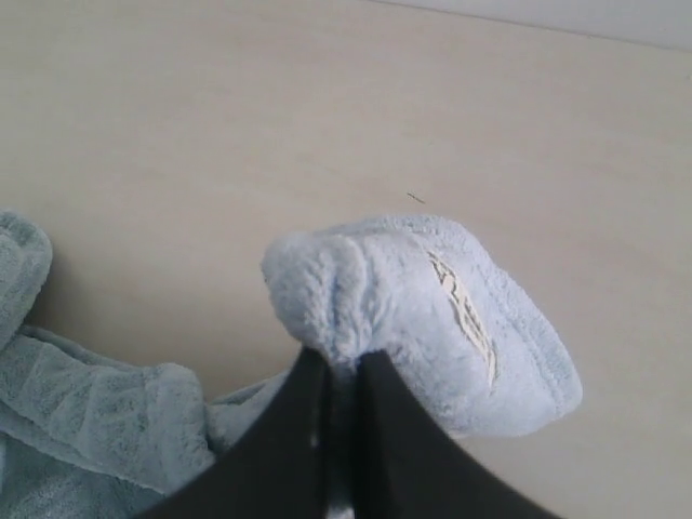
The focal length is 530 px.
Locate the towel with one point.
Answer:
(422, 314)

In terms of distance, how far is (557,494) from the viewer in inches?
13.55

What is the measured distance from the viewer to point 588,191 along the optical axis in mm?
452

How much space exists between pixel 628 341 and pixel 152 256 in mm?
380

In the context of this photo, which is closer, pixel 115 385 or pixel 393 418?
pixel 393 418

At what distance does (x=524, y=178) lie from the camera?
0.46m

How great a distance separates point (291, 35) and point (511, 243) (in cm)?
33.8

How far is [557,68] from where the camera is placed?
52.8cm

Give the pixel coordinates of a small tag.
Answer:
[465, 314]

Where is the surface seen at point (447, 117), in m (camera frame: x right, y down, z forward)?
(0.098, -0.116, 0.508)

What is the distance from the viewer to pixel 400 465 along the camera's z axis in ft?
0.23

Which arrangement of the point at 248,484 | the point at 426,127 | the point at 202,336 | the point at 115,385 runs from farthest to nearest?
the point at 426,127, the point at 202,336, the point at 115,385, the point at 248,484

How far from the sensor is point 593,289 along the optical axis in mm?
409

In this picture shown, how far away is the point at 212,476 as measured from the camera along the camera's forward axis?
68mm

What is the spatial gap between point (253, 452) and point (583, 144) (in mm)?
476

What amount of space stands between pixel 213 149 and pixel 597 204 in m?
0.35

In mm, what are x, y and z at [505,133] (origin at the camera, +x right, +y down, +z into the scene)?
(148, -97, 491)

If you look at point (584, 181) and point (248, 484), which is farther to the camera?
point (584, 181)

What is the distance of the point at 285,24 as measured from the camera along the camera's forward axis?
599mm
